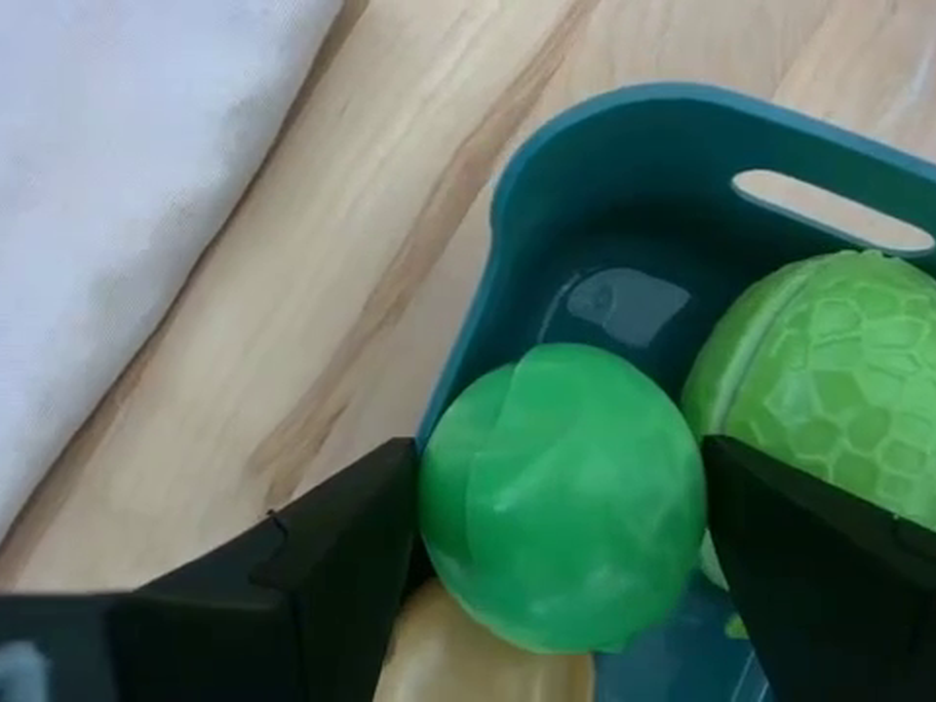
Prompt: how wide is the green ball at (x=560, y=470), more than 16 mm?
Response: yes

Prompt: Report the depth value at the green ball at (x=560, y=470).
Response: 79 mm

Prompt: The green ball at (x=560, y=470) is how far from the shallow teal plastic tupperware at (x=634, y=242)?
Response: 69 mm

